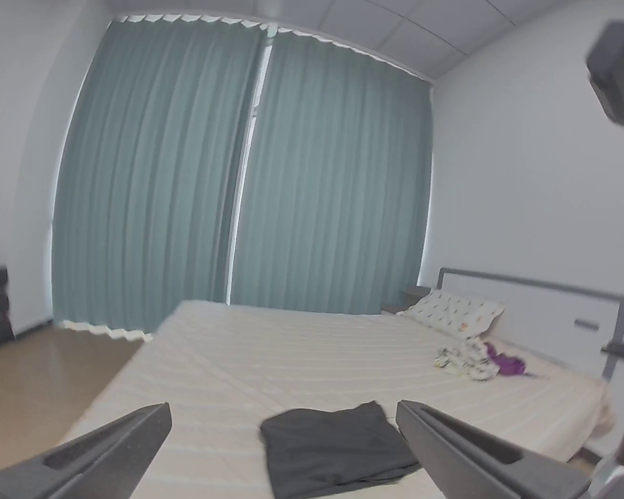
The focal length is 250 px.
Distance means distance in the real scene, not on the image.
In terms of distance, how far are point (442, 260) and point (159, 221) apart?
7.818ft

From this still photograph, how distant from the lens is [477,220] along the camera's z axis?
5.918 feet

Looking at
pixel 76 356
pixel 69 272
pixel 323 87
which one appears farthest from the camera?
pixel 323 87

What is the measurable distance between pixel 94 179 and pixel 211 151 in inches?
38.52

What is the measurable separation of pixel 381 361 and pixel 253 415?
0.625 meters

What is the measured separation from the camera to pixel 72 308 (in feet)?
4.645

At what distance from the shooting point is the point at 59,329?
130.7 cm

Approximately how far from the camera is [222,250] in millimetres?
1815

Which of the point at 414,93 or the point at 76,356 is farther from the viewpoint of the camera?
the point at 414,93

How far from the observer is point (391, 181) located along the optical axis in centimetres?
226.2

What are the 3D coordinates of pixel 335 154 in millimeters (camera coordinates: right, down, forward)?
(211, -818, 2099)

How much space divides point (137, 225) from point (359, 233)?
1830 mm

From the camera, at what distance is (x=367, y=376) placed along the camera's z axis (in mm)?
764

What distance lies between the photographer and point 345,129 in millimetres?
2133

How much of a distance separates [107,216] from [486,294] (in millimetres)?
2897

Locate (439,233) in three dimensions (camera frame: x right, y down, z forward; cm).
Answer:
(118.5, -16.8, 219.1)

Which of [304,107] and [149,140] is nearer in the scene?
[149,140]

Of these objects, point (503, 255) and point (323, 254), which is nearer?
point (503, 255)

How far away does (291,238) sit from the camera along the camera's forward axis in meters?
1.984

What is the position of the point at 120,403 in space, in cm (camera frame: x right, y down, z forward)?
(-40.9, 32.0, 36.4)

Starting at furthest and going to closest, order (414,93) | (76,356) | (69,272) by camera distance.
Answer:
(414,93)
(69,272)
(76,356)

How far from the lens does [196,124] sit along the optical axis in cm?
174.3

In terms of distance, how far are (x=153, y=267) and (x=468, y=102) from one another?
307.6 cm
